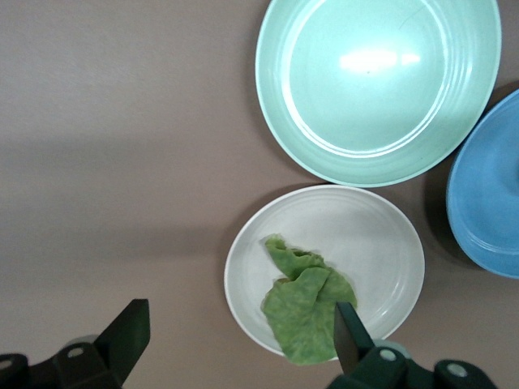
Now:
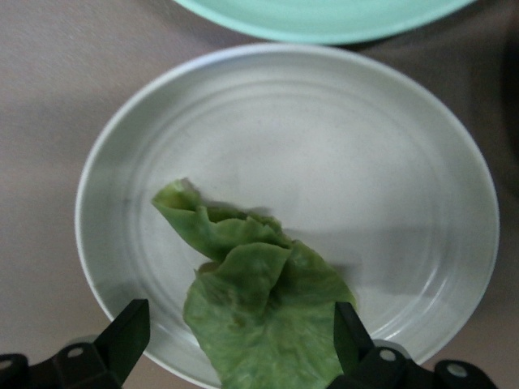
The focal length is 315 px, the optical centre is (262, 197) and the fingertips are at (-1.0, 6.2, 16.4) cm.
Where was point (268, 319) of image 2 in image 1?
[313, 310]
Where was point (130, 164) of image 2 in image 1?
[254, 226]
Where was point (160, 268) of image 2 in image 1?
[253, 280]
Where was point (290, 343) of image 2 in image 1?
[321, 325]
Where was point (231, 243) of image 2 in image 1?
[301, 267]
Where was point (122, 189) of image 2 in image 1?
[247, 237]
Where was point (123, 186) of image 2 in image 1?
[248, 236]
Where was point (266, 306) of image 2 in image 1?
[315, 301]
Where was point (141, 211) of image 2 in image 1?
[252, 248]
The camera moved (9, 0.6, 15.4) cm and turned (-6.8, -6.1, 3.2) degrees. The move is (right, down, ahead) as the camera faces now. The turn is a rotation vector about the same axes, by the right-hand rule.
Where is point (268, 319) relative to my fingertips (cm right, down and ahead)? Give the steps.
Match in image 1: (313, 310)
Lens distortion: small
With the camera's turn undone = (313, 310) rotated by (6.8, 6.1, -3.2) degrees = (351, 268)
Parallax in x = 351 - 268 = 83 px
Pixels from centre = 351 - 262 = 89 px
Depth = (focal length * move right - pixels from centre * move ahead) / parallax = (315 * 9 - 89 * 15.4) / 83 = (2835 - 1370.6) / 83 = 1464.4 / 83 = 17.6 cm
Right of the camera = (x - centre x) * depth / focal length = (268 - 262) * 17.6 / 315 = 0.3 cm
Down from the camera = (y - centre y) * depth / focal length = (319 - 197) * 17.6 / 315 = 6.8 cm
From the fingertips = (right, down, depth) - fingertips = (0.3, 6.8, 17.6) - (-1.0, 6.2, 16.4) = (1.3, 0.6, 1.2) cm
Between the fingers? maybe
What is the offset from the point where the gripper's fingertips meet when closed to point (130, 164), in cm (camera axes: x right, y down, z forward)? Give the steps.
Match in image 1: (254, 226)
Lens distortion: small
With the camera's turn undone = (254, 226) rotated by (6.8, 6.1, -3.2) degrees = (288, 188)
Parallax in x = 288 - 130 = 158 px
Pixels from centre = 288 - 262 = 26 px
Depth = (focal length * move right - pixels from centre * move ahead) / parallax = (315 * 9 - 26 * 15.4) / 158 = (2835 - 400.4) / 158 = 2434.6 / 158 = 15.4 cm
Right of the camera = (x - centre x) * depth / focal length = (130 - 262) * 15.4 / 315 = -6.5 cm
Down from the camera = (y - centre y) * depth / focal length = (164 - 197) * 15.4 / 315 = -1.6 cm
From the fingertips = (right, down, depth) - fingertips = (-6.5, -1.6, 15.4) - (-1.0, 6.2, 16.4) = (-5.5, -7.8, -1.0) cm
Between the fingers? no
